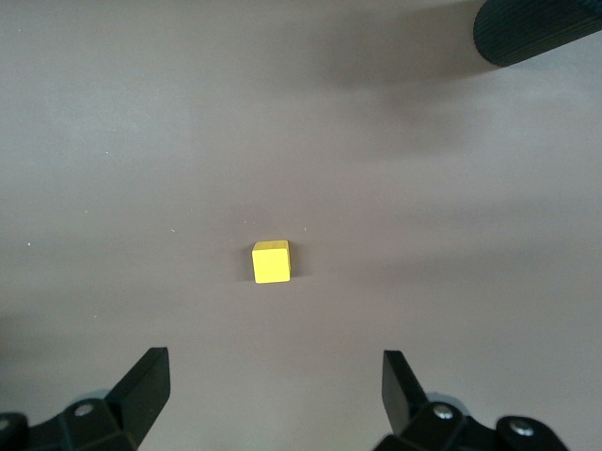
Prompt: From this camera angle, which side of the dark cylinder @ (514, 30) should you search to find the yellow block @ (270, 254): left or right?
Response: left

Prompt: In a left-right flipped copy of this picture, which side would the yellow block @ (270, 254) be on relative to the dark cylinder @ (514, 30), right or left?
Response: right

